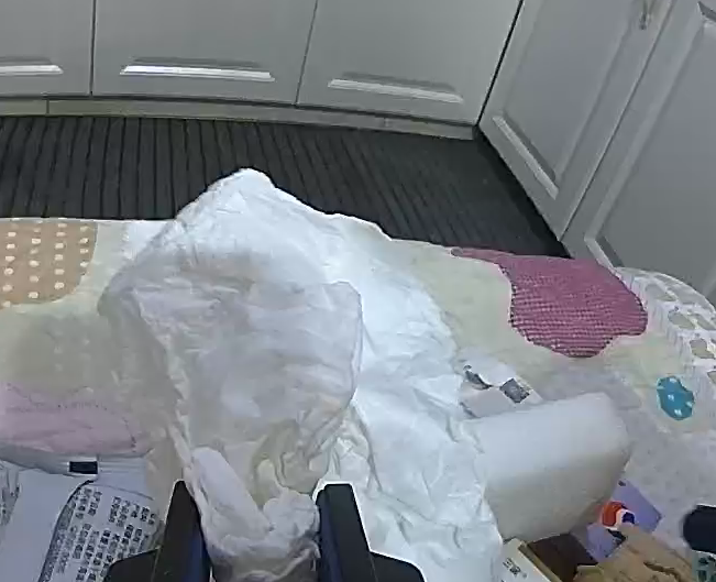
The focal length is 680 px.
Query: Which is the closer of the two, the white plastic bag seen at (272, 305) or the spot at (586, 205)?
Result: white plastic bag seen at (272, 305)
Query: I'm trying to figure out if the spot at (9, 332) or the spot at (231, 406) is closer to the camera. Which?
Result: spot at (231, 406)
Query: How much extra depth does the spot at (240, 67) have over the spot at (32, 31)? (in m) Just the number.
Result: 0.20
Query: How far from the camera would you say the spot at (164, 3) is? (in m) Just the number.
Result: 1.26
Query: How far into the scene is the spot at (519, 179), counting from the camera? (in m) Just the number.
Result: 1.50
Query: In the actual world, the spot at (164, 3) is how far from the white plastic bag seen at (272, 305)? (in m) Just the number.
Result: 1.33
